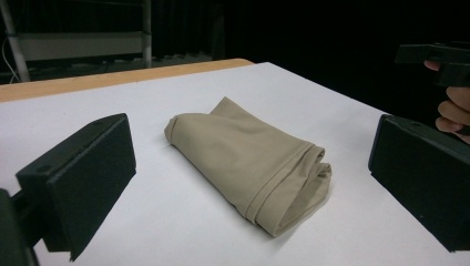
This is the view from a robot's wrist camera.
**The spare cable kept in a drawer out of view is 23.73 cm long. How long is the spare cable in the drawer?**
23.73 cm

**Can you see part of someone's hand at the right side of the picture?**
Yes, some fingers are visible at the right edge.

**Before I go further, how long is the cloth at [252, 161], in cm? Just the number.**
18.3

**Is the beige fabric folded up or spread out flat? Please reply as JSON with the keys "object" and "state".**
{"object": "beige fabric", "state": "folded"}

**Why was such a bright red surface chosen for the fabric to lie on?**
The surface under the fabric is white, not red.

